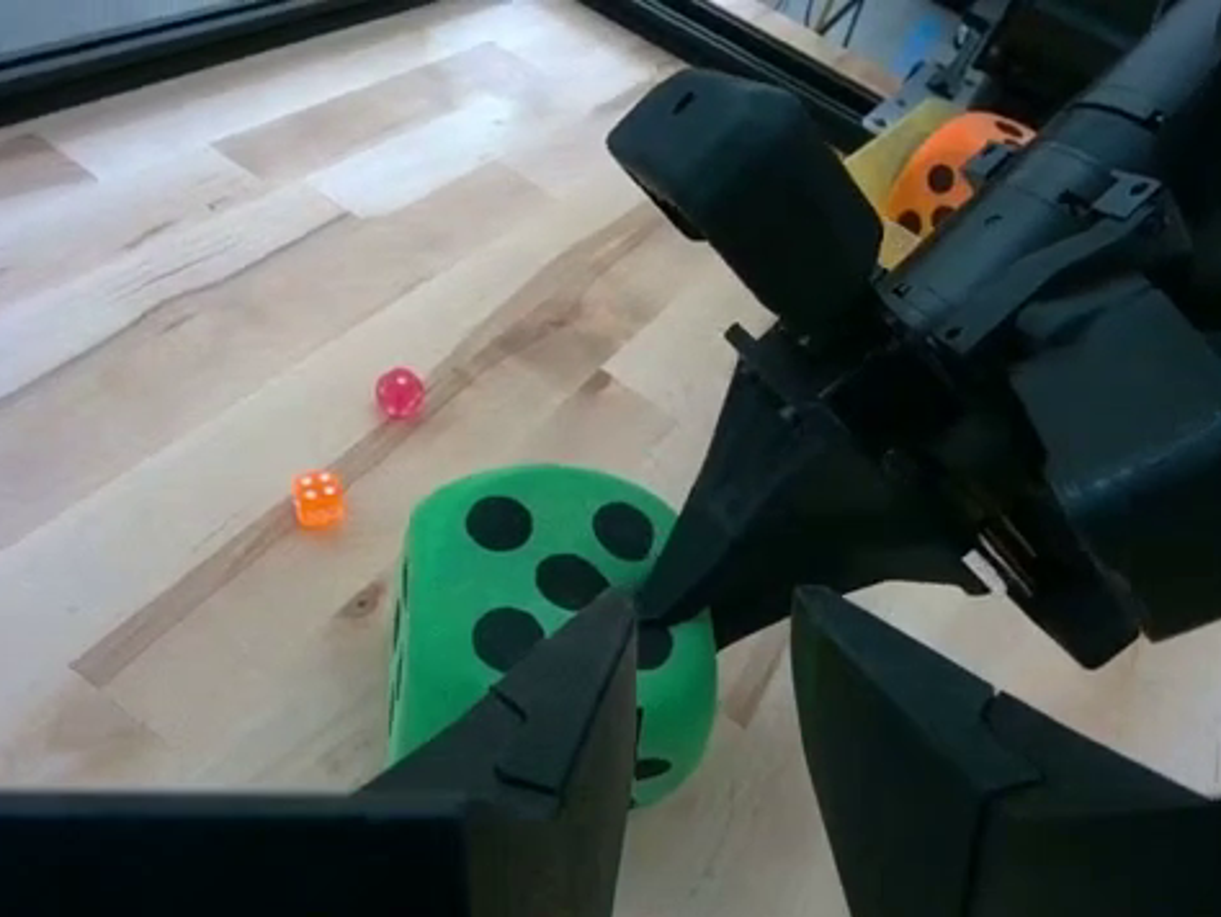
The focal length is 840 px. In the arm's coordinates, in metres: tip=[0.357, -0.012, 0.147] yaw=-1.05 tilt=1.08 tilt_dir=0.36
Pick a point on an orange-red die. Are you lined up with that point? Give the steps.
Orange-red die: pixel (931, 194)
Going straight down, the gripper lands at: (506, 912)
Gap right in the image ≈ 0.191 m
Gap up in the image ≈ 0.370 m
Image right, in the arm's axes = (cos(yaw), sin(yaw)) = (cos(-1.05), sin(-1.05)) = (0.498, -0.867)
Image up, in the arm's axes = (-sin(yaw), cos(yaw)) = (0.867, 0.498)
Move = gap right * image right + gap up * image up = 0.191 * (0.498, -0.867) + 0.370 * (0.867, 0.498) = (0.416, 0.019) m
Goal = tip + move = (0.357, -0.012) + (0.416, 0.019) = (0.773, 0.007) m
Length of the move = sqrt(0.416^2 + 0.019^2) = 0.416 m
Lined up (within 0.02 m)? 0.416 >= 0.02, so no
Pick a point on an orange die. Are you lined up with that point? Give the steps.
Orange die: pixel (318, 490)
Going straight down, the gripper lands at: (506, 912)
Gap right in the image ≈ -0.080 m
Gap up in the image ≈ 0.122 m
Image right, in the arm's axes = (cos(yaw), sin(yaw)) = (cos(-1.05), sin(-1.05)) = (0.498, -0.867)
Image up, in the arm's axes = (-sin(yaw), cos(yaw)) = (0.867, 0.498)
Move = gap right * image right + gap up * image up = -0.080 * (0.498, -0.867) + 0.122 * (0.867, 0.498) = (0.066, 0.130) m
Goal = tip + move = (0.357, -0.012) + (0.066, 0.130) = (0.423, 0.118) m
Length of the move = sqrt(0.066^2 + 0.130^2) = 0.146 m
Lined up (within 0.02 m)? 0.146 >= 0.02, so no
